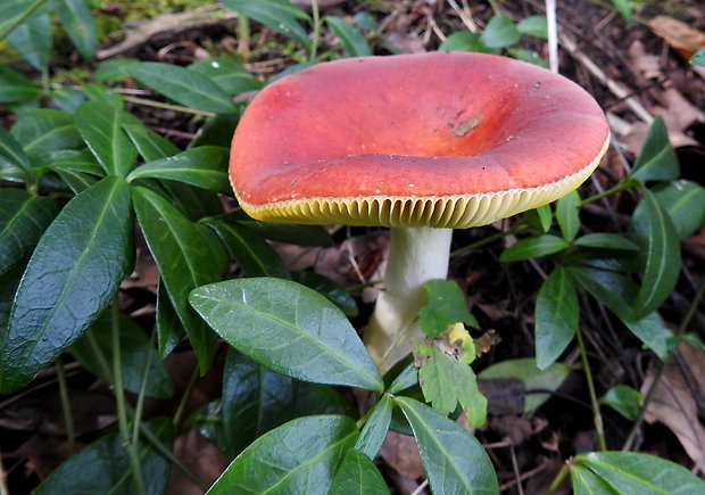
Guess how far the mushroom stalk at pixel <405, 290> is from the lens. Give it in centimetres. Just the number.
17.4
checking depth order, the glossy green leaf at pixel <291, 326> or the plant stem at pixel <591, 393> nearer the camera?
glossy green leaf
